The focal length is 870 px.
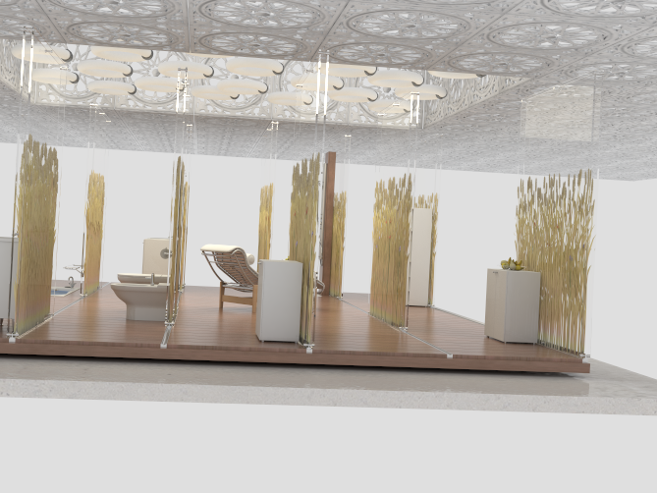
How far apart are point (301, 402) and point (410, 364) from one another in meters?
1.41

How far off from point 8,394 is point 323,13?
382 cm

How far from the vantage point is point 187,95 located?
922 centimetres

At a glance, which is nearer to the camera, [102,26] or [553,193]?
[102,26]

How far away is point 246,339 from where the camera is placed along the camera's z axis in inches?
315

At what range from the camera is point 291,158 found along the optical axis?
20.7 m

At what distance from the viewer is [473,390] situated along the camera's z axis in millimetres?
6906

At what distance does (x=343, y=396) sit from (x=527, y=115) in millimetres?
4328

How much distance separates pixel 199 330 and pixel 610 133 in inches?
312

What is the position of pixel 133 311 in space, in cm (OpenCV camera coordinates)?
(-206, 69, 915)

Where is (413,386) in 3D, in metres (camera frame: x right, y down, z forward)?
(0.67, 1.10, 6.93)

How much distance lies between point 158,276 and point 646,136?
26.6ft

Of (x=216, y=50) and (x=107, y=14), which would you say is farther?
(x=216, y=50)

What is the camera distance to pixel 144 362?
7.35m

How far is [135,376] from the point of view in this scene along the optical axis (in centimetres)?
666

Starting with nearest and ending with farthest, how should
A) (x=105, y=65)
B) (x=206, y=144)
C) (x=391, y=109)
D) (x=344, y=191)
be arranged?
(x=391, y=109)
(x=105, y=65)
(x=344, y=191)
(x=206, y=144)

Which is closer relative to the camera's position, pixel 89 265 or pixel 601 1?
pixel 601 1

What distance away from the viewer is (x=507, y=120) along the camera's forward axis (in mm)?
12642

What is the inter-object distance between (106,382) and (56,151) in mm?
3148

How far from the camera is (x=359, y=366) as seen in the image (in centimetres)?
782

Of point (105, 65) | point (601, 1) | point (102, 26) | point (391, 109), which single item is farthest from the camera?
point (105, 65)

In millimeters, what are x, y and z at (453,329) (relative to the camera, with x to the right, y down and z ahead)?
(1415, 942, 9973)

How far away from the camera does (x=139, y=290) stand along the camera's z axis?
907 cm
